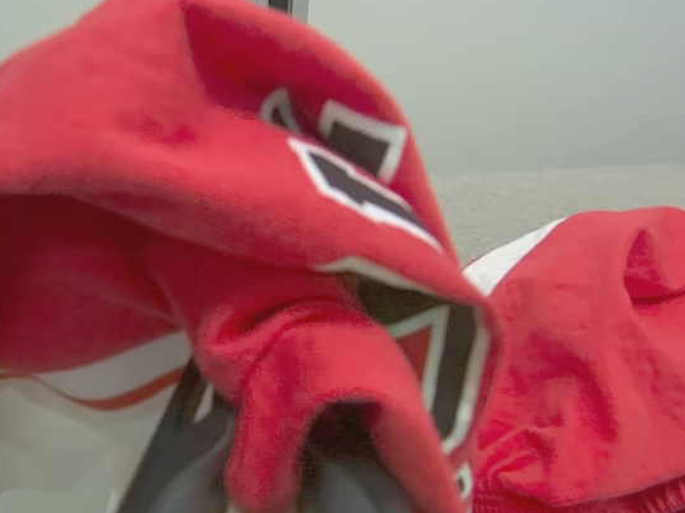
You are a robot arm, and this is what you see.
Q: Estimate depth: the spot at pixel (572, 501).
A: Around 8.2 inches.
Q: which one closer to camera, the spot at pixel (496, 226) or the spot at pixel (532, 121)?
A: The spot at pixel (496, 226).
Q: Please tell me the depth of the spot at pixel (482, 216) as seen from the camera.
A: Around 18.9 inches.
